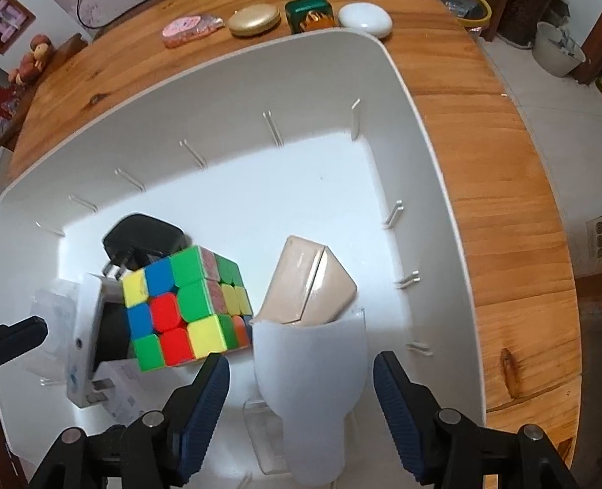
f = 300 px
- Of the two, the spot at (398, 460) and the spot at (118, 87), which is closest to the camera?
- The spot at (398, 460).
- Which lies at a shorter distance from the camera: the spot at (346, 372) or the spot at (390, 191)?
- The spot at (346, 372).
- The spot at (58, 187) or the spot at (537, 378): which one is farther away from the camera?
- The spot at (58, 187).
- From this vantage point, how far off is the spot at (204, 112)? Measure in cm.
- 16.3 centimeters.
